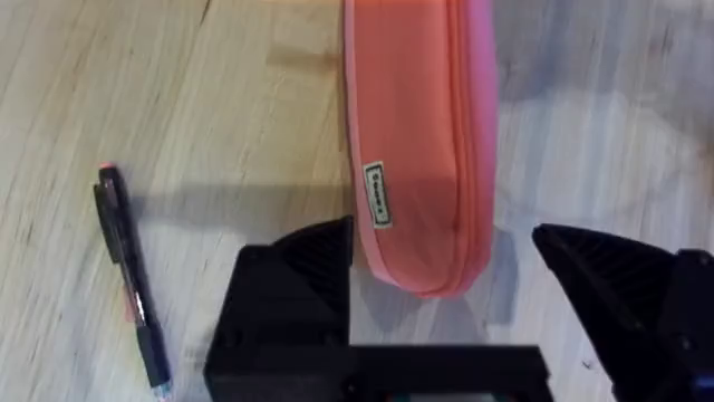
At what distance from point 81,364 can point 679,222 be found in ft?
1.368

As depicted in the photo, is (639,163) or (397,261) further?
(639,163)

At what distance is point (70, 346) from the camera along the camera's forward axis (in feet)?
0.756

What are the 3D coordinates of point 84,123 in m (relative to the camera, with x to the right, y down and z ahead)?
(-0.161, -0.049, 0.243)

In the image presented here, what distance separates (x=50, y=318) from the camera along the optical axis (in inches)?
9.05

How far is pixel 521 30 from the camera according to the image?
302 mm

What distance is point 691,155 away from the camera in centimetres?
31.8

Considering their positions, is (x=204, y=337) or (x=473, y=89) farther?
(x=204, y=337)

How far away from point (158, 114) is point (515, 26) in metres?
0.257

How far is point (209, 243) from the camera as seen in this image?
0.815ft

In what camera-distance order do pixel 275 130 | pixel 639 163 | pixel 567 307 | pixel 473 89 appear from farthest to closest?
pixel 639 163
pixel 567 307
pixel 275 130
pixel 473 89

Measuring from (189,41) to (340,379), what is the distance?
0.241m

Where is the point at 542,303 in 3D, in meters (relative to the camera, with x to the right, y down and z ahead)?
(0.132, 0.068, 0.283)

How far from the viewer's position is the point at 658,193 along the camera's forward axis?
309mm

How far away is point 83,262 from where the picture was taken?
0.772 feet

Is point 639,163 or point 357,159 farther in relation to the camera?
point 639,163

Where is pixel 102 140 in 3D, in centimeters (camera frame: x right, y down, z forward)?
(-15.1, -3.9, 24.3)

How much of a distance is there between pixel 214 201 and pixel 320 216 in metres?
0.066

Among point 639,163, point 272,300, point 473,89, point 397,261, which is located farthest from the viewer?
point 639,163

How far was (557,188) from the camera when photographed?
0.965ft

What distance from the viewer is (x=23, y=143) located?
23.6 centimetres

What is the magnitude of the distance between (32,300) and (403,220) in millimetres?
212

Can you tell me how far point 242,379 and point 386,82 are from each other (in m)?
0.170
